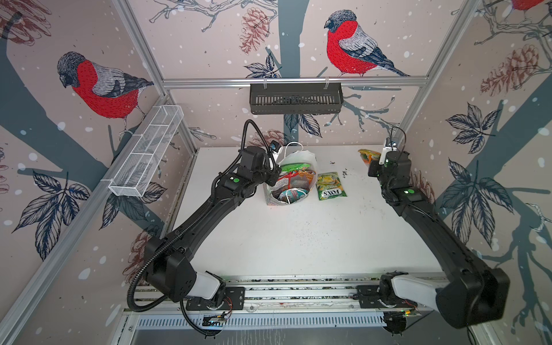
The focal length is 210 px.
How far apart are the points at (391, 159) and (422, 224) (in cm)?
18.0
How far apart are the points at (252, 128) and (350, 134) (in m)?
0.762
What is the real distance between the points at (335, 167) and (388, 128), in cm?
37.7
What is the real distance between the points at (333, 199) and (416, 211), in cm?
49.0
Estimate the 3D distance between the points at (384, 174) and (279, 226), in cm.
50.7
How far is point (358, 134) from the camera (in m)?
1.217
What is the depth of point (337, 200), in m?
1.005
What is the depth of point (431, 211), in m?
0.512
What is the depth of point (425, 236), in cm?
55.0
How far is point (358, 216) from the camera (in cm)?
96.3
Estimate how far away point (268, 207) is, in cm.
98.5
